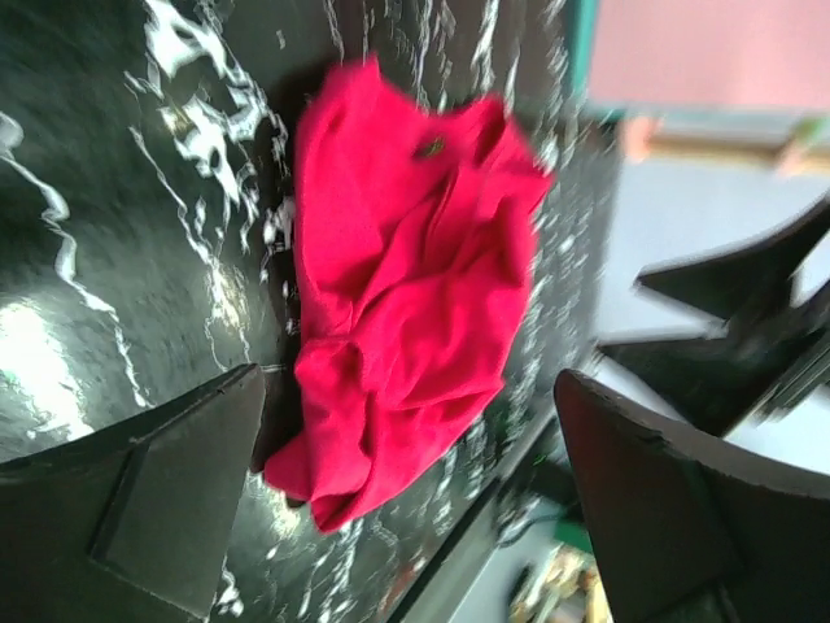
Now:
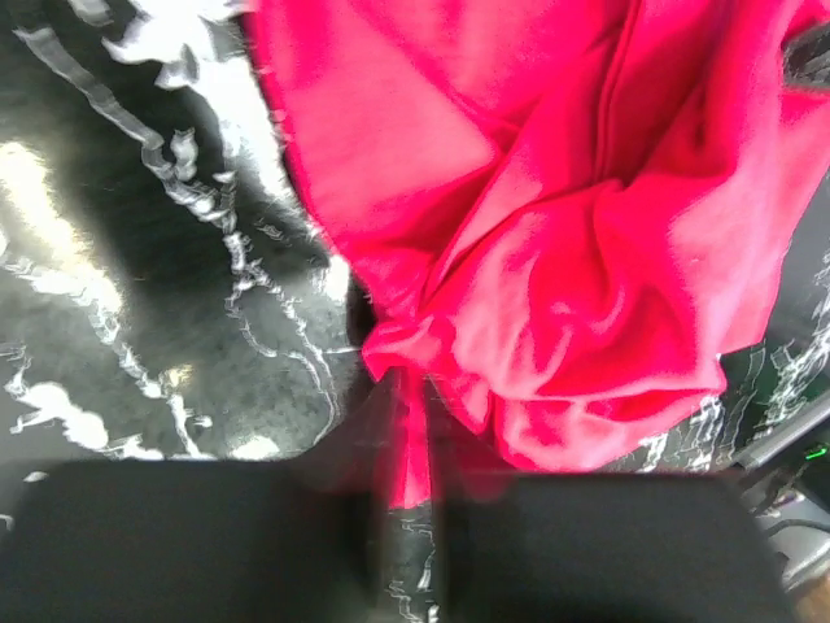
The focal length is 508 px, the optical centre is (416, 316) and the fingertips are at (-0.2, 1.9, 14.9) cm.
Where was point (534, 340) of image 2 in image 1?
[403, 366]
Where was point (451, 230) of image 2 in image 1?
[363, 287]
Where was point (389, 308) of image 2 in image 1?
[332, 329]
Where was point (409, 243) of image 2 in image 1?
[343, 290]
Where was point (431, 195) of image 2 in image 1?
[353, 263]
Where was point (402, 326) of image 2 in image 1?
[335, 344]
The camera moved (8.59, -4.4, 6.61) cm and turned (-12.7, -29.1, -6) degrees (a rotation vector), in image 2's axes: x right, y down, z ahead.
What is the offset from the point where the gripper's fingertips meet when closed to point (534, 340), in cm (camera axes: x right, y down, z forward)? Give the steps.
Match in image 1: (403, 366)
Lens distortion: small
With the camera's turn undone = (403, 366) rotated by (12.7, 29.1, 6) degrees = (683, 263)
Disparity in x = 683 - 534 = 149 px
Pixels from centre = 683 - 416 = 267 px
Depth = (focal length · move right - pixels from centre · move ahead) / disparity = (508 · 8.59 - 267 · 6.61) / 149 = (4363.72 - 1764.87) / 149 = 2598.85 / 149 = 17.4 cm
Right of the camera = (x - centre x) · depth / focal length = (534 - 416) · 17.4 / 508 = 4.0 cm
Down from the camera = (y - centre y) · depth / focal length = (340 - 316) · 17.4 / 508 = 0.8 cm
Offset = (right, down, depth) - fingertips = (4.0, 0.8, 17.4) - (-0.2, 1.9, 14.9) = (4.2, -1.1, 2.5) cm
Between the fingers? no
